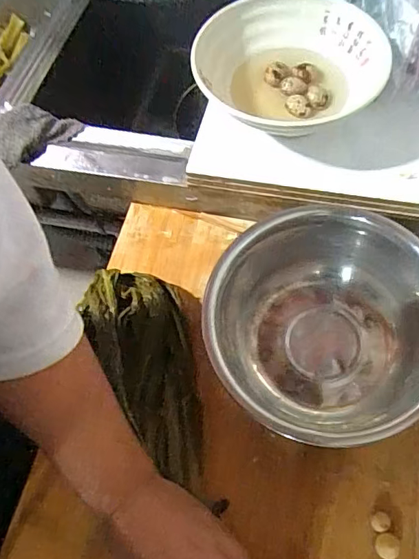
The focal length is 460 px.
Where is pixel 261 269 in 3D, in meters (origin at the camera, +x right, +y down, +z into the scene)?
(0.059, -0.010, 0.498)

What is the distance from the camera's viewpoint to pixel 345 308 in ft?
1.652

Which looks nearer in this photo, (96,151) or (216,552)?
(216,552)

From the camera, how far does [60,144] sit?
0.597 metres

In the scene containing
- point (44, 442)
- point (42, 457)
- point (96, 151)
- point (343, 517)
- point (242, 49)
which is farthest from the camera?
point (96, 151)

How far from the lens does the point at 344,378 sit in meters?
0.471

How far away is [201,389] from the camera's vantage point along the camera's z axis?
1.560 ft

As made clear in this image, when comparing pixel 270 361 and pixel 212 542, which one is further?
pixel 270 361

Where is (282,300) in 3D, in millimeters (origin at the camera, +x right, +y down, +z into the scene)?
(85, 24, 517)

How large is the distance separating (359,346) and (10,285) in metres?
0.347

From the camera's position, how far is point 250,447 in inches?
17.78

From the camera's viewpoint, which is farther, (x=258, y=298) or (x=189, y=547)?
(x=258, y=298)

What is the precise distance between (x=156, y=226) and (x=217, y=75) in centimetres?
19.0

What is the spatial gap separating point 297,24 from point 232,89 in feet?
0.387

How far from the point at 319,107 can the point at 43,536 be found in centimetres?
51.1

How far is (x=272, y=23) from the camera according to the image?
0.538 metres

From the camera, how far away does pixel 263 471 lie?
0.441 m

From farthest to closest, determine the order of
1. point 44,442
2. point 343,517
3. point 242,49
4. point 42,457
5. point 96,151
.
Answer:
1. point 96,151
2. point 242,49
3. point 42,457
4. point 343,517
5. point 44,442

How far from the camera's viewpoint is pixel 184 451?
45.3 cm

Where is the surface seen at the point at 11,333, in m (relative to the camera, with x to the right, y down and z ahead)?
(-0.122, 0.035, 0.309)

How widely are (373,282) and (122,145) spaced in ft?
1.137

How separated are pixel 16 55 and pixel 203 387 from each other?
36.93 inches

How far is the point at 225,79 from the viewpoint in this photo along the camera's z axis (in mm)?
536
